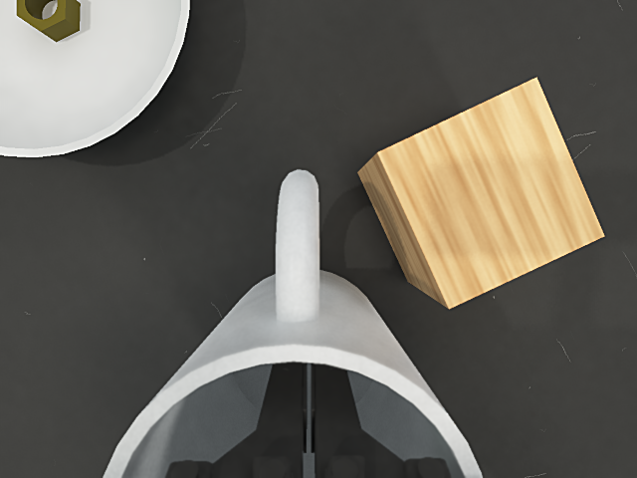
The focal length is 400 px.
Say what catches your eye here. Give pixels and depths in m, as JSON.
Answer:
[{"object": "mug", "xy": [292, 340], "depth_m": 0.074}, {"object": "bowl", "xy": [84, 73], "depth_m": 0.170}, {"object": "cube", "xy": [481, 197], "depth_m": 0.125}, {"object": "nut", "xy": [57, 23], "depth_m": 0.159}]

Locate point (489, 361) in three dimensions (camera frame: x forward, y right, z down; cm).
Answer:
(18.4, 7.9, 5.7)

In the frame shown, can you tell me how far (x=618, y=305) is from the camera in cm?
18.3

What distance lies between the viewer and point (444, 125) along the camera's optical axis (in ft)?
0.406

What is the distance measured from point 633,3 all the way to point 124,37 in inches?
8.75

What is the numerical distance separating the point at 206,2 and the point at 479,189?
140 millimetres

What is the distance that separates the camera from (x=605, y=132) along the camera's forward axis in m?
0.179

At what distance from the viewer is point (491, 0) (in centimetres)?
17.5

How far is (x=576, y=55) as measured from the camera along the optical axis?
17.7cm

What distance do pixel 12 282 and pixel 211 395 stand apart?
11.0 cm

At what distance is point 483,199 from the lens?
12.5 centimetres

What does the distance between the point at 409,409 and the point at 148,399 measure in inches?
4.81

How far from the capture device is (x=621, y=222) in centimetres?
18.1

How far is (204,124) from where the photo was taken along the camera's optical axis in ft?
0.577

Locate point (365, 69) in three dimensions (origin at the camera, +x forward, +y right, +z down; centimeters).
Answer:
(17.6, 2.1, -7.5)
